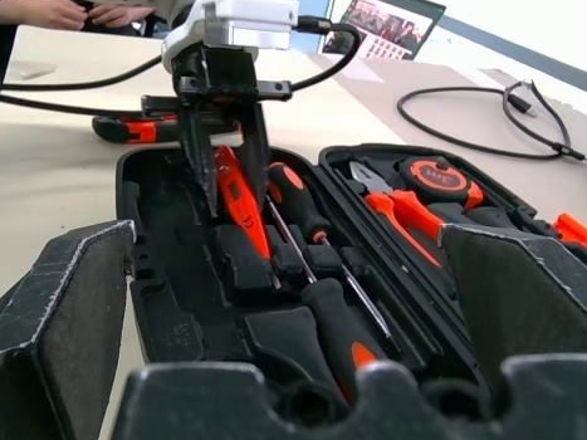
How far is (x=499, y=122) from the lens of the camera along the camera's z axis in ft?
2.192

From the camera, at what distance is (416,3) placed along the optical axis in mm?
981

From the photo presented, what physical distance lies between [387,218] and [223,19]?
6.31 inches

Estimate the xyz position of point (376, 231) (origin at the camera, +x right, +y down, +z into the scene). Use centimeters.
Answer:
(5.0, 0.7, 30.7)

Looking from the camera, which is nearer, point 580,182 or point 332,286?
point 332,286

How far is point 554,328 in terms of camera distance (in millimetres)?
68

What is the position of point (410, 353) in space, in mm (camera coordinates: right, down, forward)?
(57, 66, 248)

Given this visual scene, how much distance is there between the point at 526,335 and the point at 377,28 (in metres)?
1.077

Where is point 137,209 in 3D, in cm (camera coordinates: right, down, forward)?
(-9.0, -0.6, 27.9)

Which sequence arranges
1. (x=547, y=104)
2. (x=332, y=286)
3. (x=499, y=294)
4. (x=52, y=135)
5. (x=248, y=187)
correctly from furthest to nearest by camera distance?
(x=547, y=104) → (x=52, y=135) → (x=248, y=187) → (x=332, y=286) → (x=499, y=294)

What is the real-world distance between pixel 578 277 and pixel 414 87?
0.696 metres

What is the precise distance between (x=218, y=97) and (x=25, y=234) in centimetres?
14.0

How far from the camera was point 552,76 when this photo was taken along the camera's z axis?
0.889 meters

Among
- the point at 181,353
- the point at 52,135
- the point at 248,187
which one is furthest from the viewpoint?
the point at 52,135

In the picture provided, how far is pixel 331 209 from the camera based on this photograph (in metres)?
0.329

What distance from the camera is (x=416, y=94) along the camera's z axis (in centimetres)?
69.4

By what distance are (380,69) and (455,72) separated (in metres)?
0.181

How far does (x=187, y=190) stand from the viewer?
333mm

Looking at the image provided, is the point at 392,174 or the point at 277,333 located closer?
the point at 277,333

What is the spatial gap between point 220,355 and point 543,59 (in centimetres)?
89.4

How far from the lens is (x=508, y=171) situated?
533mm

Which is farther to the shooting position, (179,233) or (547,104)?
(547,104)

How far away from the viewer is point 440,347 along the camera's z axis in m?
0.245
